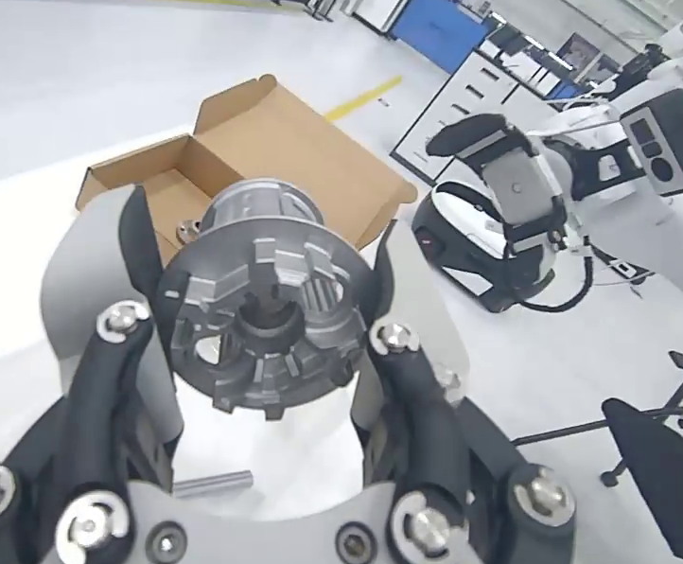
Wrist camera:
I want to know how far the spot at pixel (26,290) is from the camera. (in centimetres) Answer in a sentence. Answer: In this image, the depth of the spot at pixel (26,290) is roughly 41.1 cm.
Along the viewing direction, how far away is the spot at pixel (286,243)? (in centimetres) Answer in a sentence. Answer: Seen from the camera, the spot at pixel (286,243) lies at a depth of 11.4 cm.
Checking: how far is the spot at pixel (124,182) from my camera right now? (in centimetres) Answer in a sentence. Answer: The z-distance from the camera to the spot at pixel (124,182) is 57.2 cm.
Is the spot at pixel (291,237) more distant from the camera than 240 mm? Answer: no
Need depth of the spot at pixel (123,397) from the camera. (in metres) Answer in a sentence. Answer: The distance from the camera to the spot at pixel (123,397) is 0.081 m.
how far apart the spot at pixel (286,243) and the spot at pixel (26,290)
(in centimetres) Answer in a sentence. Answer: The spot at pixel (286,243) and the spot at pixel (26,290) are 42.7 cm apart.
